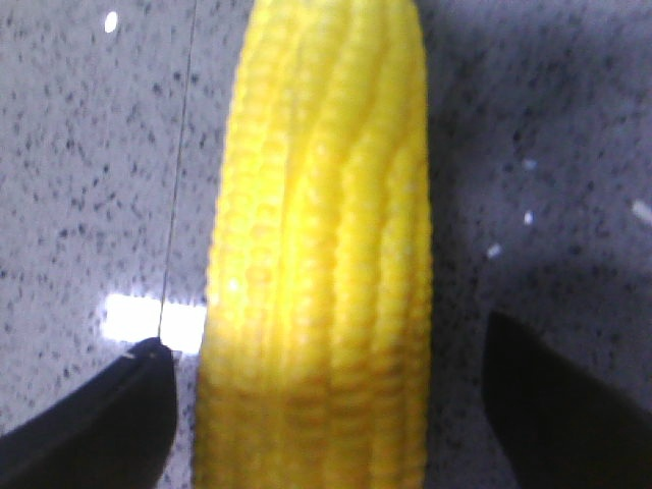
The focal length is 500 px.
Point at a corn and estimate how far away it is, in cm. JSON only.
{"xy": [316, 364], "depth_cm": 9.3}
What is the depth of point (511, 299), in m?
0.133
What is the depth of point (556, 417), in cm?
8.9
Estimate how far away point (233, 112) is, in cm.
10.6
